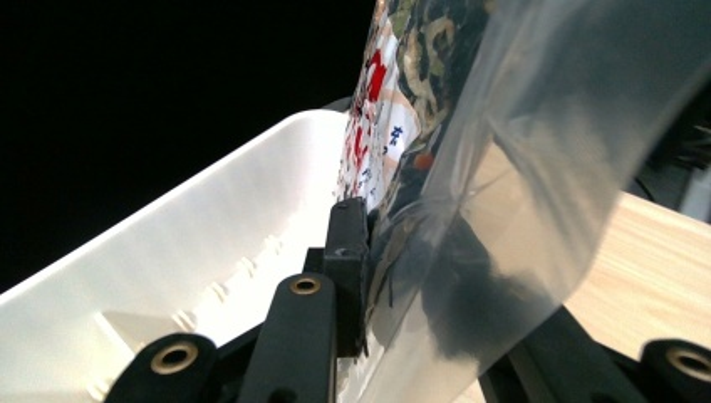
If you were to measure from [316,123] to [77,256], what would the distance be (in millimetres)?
166

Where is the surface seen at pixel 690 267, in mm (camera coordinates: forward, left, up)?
(256, -237, -47)

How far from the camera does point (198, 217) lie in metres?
0.217

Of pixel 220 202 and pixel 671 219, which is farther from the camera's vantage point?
pixel 671 219

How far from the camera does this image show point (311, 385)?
0.050 m

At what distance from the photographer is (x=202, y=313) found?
0.239 meters

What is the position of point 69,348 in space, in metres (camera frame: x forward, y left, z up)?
(0.187, 0.148, -0.076)

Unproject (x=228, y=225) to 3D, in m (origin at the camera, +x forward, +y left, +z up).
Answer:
(0.235, 0.081, -0.016)

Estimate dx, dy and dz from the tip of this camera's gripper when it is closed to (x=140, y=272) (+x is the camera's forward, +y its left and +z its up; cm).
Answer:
(9.0, 12.9, -3.4)

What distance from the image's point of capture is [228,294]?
0.251m

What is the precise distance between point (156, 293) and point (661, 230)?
0.365 m

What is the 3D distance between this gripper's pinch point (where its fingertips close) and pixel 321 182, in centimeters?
18.0

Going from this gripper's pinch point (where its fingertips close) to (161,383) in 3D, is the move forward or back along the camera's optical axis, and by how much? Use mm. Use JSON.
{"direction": "back", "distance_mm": 60}

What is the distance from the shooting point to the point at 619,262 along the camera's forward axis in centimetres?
26.4

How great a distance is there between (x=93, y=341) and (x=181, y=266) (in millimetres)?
58

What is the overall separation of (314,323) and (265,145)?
7.79 inches

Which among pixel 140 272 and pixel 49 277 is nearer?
pixel 49 277

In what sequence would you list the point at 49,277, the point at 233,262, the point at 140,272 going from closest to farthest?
the point at 49,277
the point at 140,272
the point at 233,262

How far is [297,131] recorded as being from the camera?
26.6 centimetres

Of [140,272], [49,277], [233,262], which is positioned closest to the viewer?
[49,277]

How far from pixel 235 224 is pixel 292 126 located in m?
0.079

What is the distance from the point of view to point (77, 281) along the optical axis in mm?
181

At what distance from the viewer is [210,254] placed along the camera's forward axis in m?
0.232

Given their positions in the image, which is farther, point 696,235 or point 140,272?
point 696,235

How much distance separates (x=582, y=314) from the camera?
235mm

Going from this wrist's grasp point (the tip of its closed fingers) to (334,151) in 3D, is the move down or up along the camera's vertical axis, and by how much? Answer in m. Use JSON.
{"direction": "up", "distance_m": 0.044}
